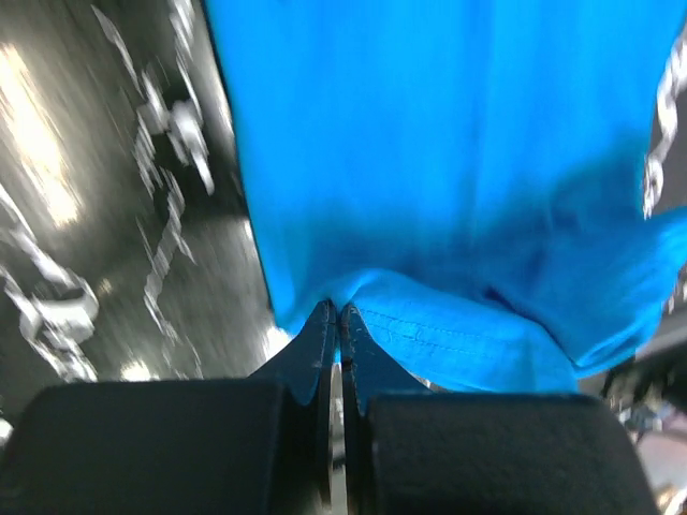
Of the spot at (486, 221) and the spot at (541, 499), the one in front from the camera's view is the spot at (541, 499).
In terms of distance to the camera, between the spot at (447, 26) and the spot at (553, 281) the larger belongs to the spot at (553, 281).
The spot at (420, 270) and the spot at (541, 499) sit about 177 mm from each other.
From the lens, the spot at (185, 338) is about 190 mm away.
